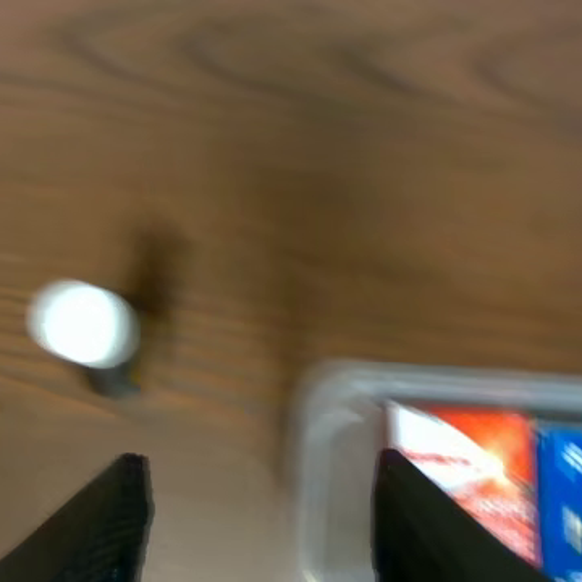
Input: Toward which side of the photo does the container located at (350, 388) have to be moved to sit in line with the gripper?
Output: left
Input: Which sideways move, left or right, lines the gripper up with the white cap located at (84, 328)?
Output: left
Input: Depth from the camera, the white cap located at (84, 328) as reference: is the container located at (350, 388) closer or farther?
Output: farther
